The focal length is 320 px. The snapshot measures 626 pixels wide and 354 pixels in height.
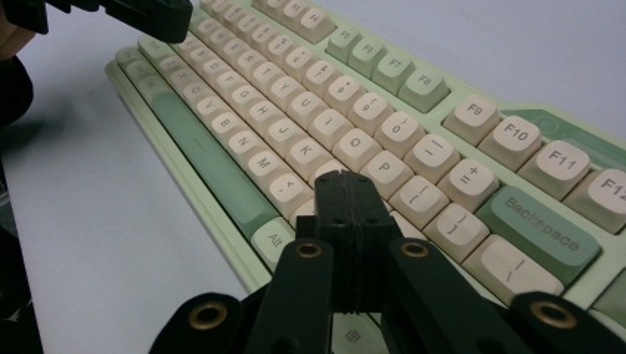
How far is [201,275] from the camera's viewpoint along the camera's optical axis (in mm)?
160

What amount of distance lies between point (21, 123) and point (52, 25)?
14.9 centimetres

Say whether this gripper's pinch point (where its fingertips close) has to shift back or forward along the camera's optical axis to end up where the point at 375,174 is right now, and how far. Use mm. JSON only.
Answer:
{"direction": "forward", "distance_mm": 28}

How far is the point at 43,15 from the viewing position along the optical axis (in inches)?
6.53

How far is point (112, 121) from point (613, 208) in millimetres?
286

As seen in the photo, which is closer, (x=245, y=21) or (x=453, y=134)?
(x=453, y=134)

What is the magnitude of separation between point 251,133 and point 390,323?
12.4cm

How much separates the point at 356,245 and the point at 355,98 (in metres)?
0.105

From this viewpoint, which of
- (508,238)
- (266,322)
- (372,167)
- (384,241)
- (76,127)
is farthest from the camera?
(76,127)

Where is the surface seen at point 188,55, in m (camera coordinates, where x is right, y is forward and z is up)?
(-0.084, 0.215, 0.082)

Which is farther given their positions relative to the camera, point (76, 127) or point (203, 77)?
point (76, 127)

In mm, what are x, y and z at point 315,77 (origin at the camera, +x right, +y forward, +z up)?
(2, 175, 54)

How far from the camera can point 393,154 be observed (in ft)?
0.484

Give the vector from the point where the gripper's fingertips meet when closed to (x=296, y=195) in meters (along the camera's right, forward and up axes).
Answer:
(-0.016, 0.030, -0.002)

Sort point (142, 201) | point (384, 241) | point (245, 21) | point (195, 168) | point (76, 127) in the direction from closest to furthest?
point (384, 241)
point (195, 168)
point (142, 201)
point (245, 21)
point (76, 127)

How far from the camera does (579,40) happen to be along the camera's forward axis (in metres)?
0.203

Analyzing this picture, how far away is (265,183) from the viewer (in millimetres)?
150

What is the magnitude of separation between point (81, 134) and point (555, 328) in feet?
0.927

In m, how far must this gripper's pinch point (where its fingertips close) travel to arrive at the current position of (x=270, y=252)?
0.041

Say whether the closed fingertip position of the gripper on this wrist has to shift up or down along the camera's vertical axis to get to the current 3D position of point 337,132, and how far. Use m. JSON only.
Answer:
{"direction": "up", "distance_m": 0.028}

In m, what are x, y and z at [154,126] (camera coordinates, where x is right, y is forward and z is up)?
(-0.095, 0.192, 0.030)

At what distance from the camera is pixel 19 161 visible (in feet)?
0.752

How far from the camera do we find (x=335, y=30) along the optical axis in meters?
0.187

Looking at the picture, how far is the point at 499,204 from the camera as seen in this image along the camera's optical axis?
4.70 inches

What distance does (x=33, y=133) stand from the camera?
24.4 centimetres

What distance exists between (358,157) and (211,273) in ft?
0.302

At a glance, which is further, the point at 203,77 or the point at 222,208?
the point at 203,77
